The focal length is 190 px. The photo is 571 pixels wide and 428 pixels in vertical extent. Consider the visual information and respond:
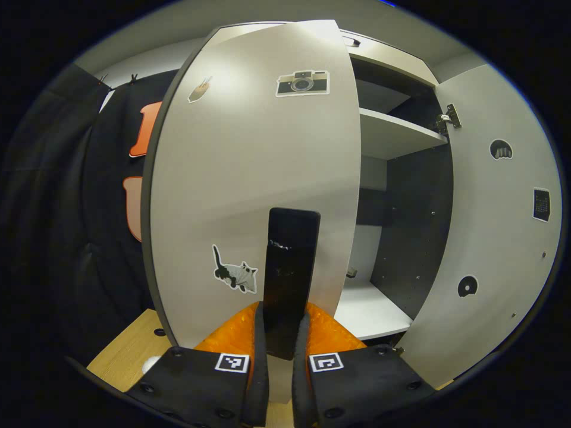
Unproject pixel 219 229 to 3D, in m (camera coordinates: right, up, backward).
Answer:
(-0.053, -0.014, -0.146)

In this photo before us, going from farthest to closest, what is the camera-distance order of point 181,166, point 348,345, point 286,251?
point 181,166, point 286,251, point 348,345

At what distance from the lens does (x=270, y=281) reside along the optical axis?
0.357 ft

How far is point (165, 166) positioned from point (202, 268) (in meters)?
0.115

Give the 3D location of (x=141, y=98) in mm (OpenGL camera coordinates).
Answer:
(-587, 551, -467)

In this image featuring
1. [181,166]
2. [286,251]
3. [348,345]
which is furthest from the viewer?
[181,166]

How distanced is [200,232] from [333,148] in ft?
0.431

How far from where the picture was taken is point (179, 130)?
0.474 ft

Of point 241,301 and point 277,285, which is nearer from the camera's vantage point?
point 277,285

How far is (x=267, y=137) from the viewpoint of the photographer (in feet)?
0.451

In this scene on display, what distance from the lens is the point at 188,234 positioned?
0.151 metres

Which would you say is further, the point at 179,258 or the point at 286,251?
the point at 179,258

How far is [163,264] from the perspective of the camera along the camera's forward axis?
0.515 ft

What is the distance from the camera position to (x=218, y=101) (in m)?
0.139

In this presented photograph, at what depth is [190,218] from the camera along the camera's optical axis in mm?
149

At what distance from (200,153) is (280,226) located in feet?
0.341

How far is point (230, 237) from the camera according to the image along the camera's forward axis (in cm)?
14.5

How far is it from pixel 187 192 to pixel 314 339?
0.155 meters

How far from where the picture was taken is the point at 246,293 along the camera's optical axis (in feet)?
0.484

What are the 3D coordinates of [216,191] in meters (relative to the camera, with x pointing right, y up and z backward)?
(-0.056, 0.021, -0.145)

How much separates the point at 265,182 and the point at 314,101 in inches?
3.47

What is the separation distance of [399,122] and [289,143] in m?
0.162
